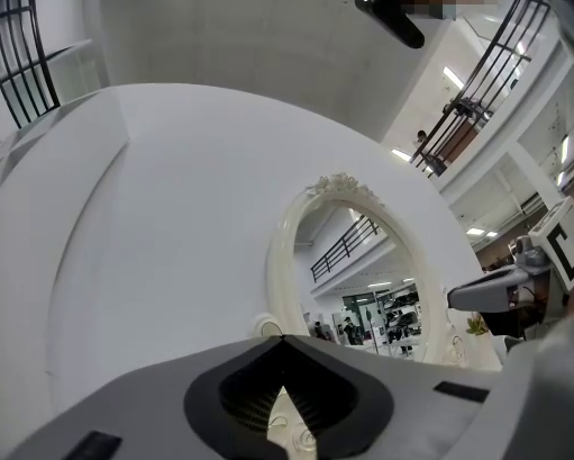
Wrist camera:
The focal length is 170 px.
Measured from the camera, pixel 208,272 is 34 cm away.
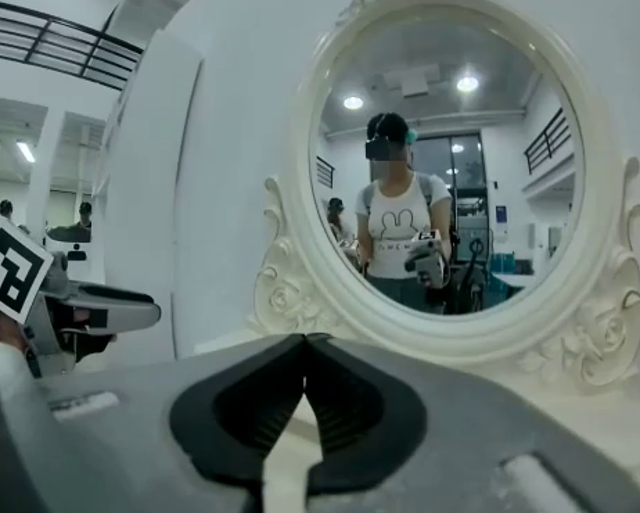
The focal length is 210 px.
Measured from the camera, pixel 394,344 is 28 cm away.
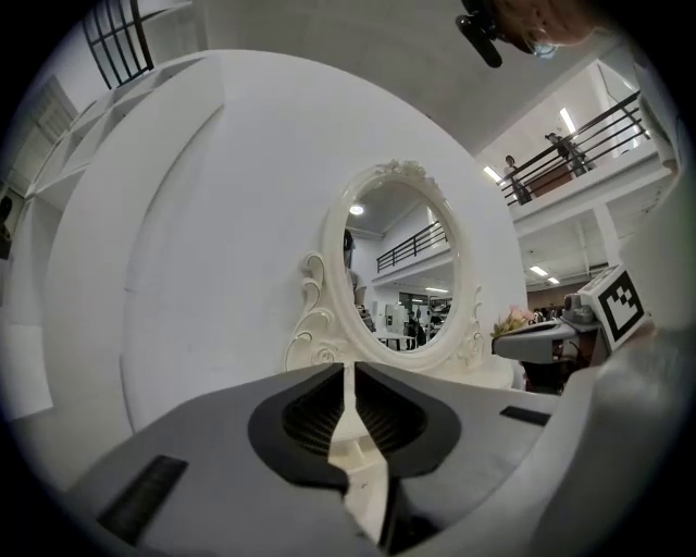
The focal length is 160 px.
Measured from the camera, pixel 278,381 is 8 cm away.
